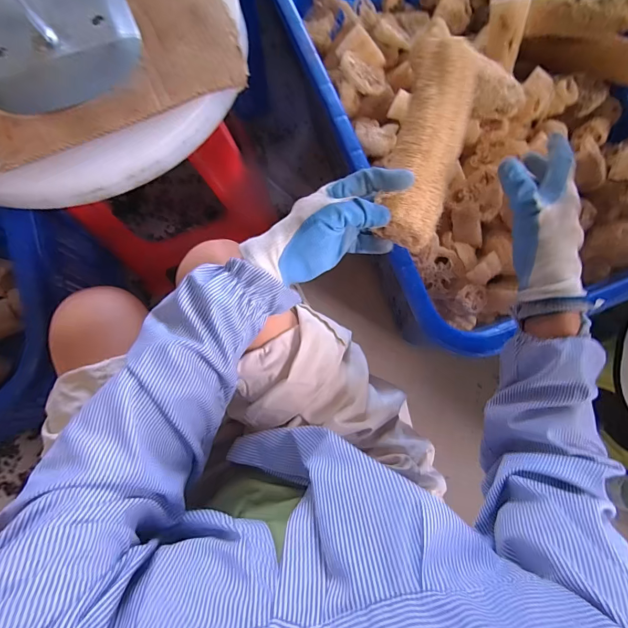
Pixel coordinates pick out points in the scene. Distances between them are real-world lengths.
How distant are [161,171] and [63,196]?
11.3 cm

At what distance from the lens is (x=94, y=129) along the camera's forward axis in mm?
433

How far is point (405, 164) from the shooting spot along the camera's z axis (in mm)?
357

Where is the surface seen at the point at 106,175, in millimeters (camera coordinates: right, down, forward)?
(-239, -164, 442)

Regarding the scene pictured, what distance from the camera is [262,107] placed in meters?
1.011

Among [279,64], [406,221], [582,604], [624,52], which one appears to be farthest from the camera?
[279,64]

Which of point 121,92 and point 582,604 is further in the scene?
point 121,92

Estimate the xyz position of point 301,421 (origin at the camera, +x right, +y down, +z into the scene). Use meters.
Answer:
(-0.011, 0.115, 0.402)

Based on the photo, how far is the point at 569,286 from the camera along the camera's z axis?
32.2cm

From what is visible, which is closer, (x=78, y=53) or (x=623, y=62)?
(x=78, y=53)

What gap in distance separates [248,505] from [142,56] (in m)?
0.526

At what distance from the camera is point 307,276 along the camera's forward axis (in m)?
0.372

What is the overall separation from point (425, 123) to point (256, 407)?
346 mm

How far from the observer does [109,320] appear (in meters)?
0.439

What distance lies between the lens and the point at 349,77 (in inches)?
23.45

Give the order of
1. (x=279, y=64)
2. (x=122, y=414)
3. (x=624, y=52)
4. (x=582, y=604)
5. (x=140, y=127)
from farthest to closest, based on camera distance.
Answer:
(x=279, y=64) → (x=624, y=52) → (x=140, y=127) → (x=122, y=414) → (x=582, y=604)

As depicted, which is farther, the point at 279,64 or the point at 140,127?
the point at 279,64

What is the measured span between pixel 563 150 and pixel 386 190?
196mm

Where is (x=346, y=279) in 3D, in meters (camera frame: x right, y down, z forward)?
(0.084, -0.087, 0.874)

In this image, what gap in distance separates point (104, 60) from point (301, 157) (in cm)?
60.9

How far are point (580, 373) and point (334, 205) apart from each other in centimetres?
27.5

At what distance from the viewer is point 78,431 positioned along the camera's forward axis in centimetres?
28.8

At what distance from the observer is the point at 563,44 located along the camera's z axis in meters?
0.620
